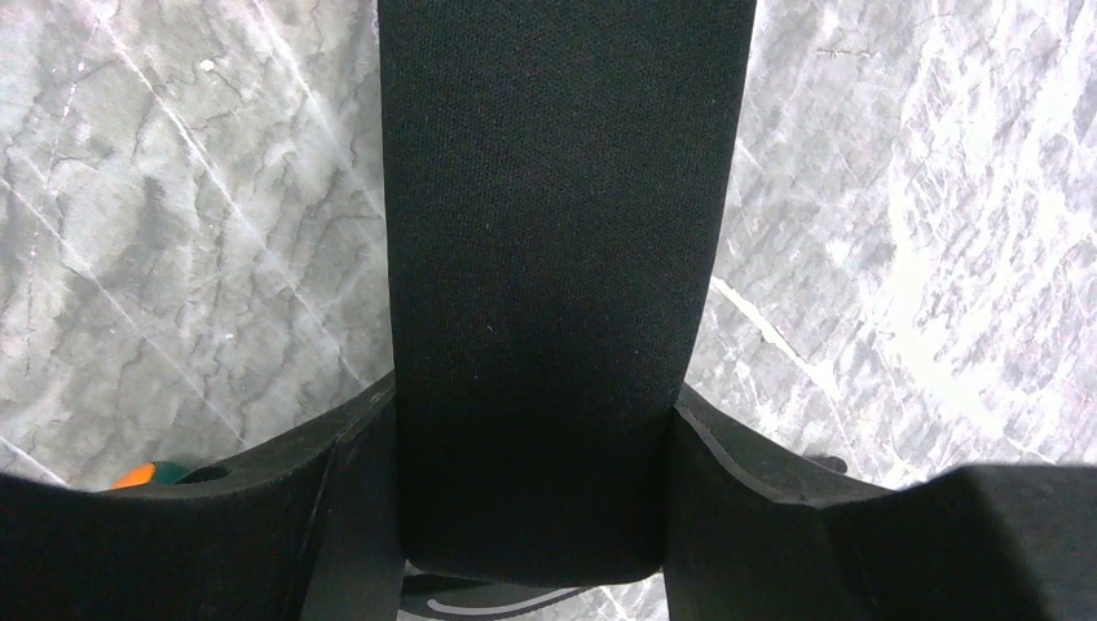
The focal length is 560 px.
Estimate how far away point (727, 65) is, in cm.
10.0
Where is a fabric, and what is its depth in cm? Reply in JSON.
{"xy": [562, 102], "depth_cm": 9.8}
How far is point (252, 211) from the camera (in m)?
0.135
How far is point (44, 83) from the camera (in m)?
0.116
